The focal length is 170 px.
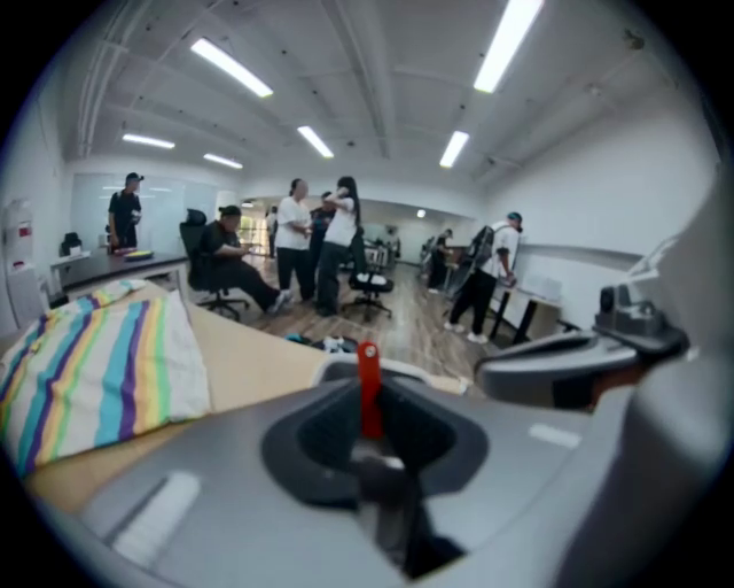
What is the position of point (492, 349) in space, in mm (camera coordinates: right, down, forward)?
(1501, 665, 1780)

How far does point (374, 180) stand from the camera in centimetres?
416.9

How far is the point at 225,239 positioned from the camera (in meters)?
1.297

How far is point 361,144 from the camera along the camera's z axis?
3.475 meters

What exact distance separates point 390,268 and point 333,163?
355.1 cm

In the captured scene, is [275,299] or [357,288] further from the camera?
[357,288]

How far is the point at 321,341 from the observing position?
4.367ft

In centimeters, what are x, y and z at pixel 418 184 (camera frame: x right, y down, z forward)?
(130.3, -290.0, 400.1)

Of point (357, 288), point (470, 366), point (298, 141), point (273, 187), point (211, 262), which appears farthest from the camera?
point (273, 187)

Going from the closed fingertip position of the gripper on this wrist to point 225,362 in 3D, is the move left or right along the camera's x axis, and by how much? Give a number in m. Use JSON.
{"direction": "left", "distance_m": 0.217}

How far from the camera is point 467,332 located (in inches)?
84.13

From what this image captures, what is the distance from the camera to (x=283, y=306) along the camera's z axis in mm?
2064

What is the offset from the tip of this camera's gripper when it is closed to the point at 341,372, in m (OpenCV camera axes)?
(-0.031, 0.013, 0.028)

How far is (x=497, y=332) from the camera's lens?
7.513 ft

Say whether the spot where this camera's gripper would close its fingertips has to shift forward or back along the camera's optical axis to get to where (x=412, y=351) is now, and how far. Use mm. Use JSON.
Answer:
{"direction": "forward", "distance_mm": 1464}

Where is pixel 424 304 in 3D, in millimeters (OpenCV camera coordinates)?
(1007, 181, 2991)

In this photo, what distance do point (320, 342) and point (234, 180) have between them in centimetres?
661.9

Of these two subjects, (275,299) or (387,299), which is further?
(387,299)

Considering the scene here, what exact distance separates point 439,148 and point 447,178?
2.999 feet

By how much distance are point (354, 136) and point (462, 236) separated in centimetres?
402.7

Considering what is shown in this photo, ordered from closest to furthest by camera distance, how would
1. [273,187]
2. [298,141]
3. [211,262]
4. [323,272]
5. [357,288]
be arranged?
[211,262], [323,272], [357,288], [298,141], [273,187]

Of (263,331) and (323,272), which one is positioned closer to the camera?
(263,331)

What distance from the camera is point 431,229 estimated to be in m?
4.864

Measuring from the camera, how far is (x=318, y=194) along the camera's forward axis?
443.3 centimetres

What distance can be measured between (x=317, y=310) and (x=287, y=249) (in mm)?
808

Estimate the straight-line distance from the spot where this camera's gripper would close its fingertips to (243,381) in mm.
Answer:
195

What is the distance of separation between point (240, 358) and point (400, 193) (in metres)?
4.939
